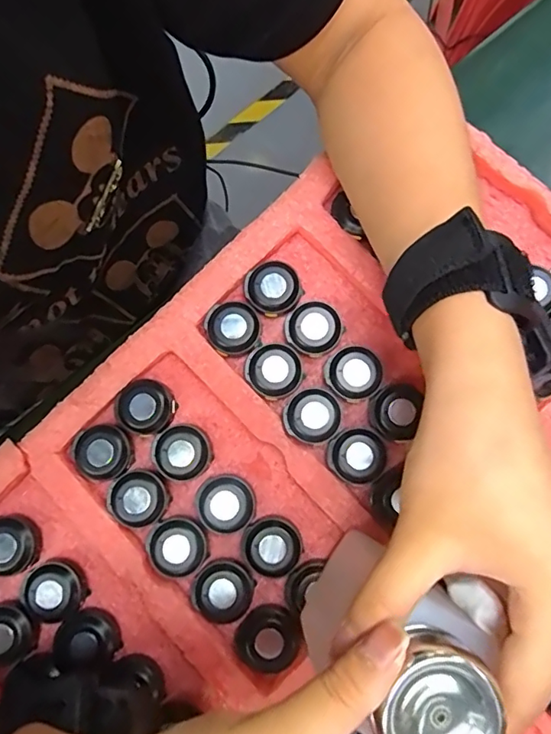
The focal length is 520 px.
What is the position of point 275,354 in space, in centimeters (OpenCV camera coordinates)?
(0.0, -0.7, 27.5)

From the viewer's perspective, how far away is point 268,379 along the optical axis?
27.6 cm

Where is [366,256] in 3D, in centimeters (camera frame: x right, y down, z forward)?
(5.0, -6.1, 28.4)

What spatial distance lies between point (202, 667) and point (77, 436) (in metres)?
0.131

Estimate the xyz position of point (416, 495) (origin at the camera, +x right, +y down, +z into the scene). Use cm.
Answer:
(4.6, 4.2, 17.3)

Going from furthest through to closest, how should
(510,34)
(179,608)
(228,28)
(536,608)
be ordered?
(510,34) → (179,608) → (228,28) → (536,608)

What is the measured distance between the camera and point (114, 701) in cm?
22.8

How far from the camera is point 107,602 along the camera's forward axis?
0.905ft

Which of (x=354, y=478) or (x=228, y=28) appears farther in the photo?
(x=354, y=478)

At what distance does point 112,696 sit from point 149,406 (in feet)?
0.425

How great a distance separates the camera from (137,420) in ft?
0.901

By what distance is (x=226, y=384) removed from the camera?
0.278m

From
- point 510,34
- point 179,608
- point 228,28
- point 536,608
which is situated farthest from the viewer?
point 510,34

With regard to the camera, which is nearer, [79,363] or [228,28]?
[228,28]

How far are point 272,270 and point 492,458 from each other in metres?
0.160

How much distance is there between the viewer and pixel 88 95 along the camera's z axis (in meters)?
0.197

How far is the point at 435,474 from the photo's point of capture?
16.9cm

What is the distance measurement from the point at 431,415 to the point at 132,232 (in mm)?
229

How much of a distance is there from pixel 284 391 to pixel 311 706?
153 mm

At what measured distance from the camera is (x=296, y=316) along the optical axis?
0.279 metres

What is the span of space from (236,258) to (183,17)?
0.112 m

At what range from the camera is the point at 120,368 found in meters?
0.279

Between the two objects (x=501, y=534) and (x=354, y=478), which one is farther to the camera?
(x=354, y=478)
